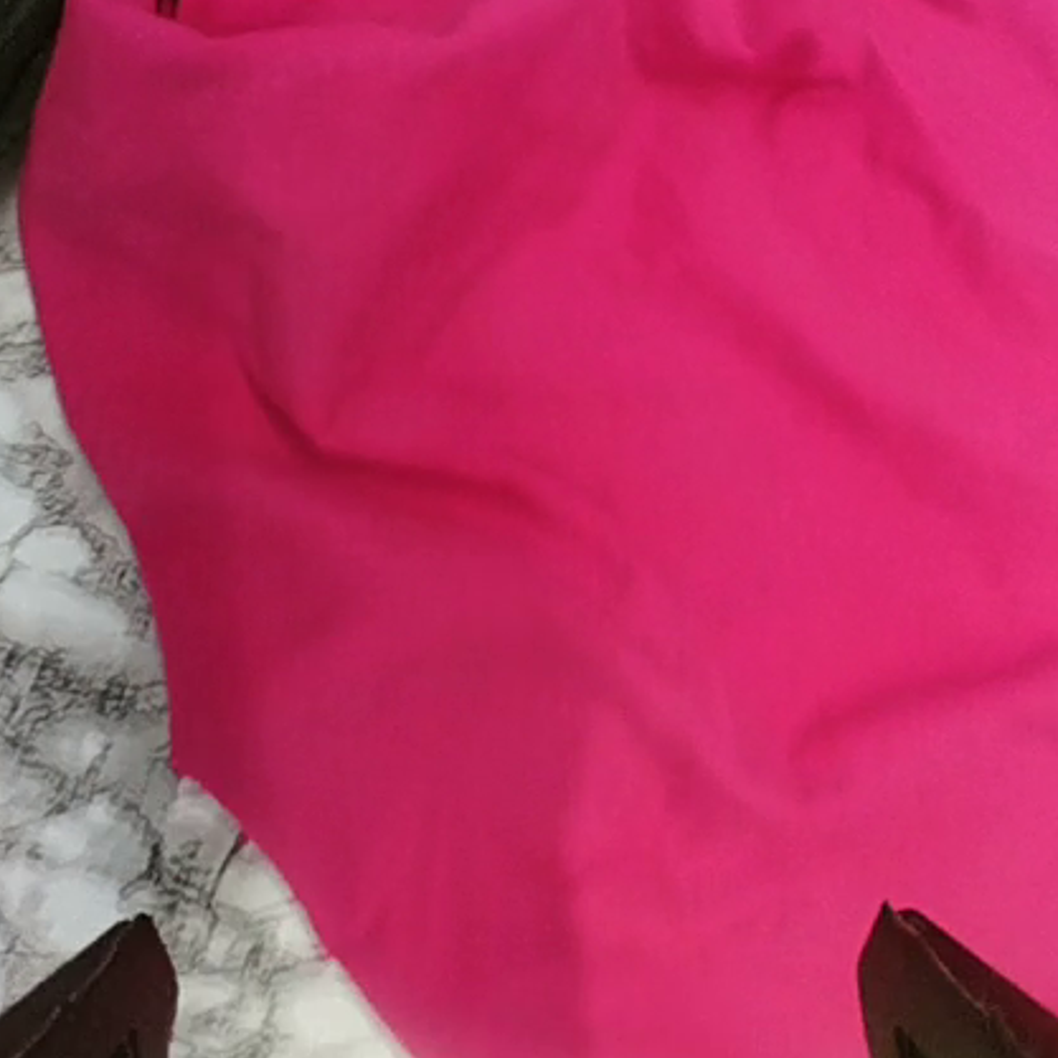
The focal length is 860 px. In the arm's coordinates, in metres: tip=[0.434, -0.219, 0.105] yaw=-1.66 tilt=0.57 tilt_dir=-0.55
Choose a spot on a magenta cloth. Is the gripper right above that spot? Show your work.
Magenta cloth: pixel (681, 369)
Where the gripper would land: (406, 810)
Error right in the picture ≈ 0.069 m
Error up in the picture ≈ 0.101 m
Picture right, in the arm's axes = (cos(yaw), sin(yaw)) = (cos(-1.66), sin(-1.66)) = (-0.089, -0.996)
Picture up, in the arm's axes = (-sin(yaw), cos(yaw)) = (0.996, -0.089)
Move = error right · picture right + error up · picture up = 0.069 · (-0.089, -0.996) + 0.101 · (0.996, -0.089) = (0.094, -0.078) m
Target = tip + move = (0.434, -0.219) + (0.094, -0.078) = (0.528, -0.297) m
Distance to move = √(0.094² + (-0.078)²) = 0.122 m
Lined up (within 0.02 m)? 0.122 ≥ 0.02, so no
